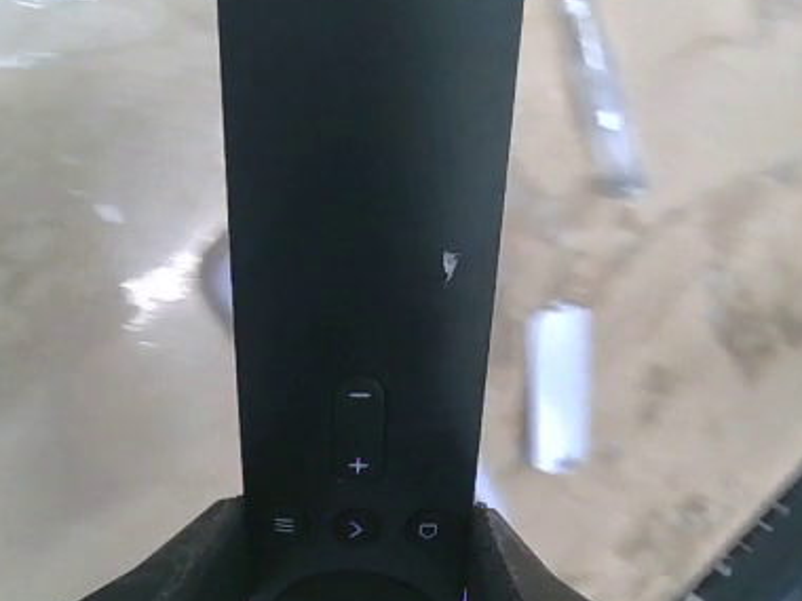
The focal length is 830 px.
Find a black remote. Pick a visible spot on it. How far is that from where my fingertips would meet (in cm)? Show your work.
Where the fingertips would meet: at (356, 516), depth ≈ 14.8 cm
Black remote: at (368, 9), depth ≈ 10.0 cm
Forward = object depth - fingertip depth = 10.0 - 14.8 = -4.8 cm
Right of the fingertips ≈ 0.4 cm
Down from the fingertips ≈ -7.0 cm
Straight-line distance = √(forward² + right² + down²) = √((-4.8)² + 0.4² + (-7.0)²) = 8.5 cm
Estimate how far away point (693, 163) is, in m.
0.318
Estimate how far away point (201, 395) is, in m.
0.229
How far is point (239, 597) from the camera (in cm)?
12.2
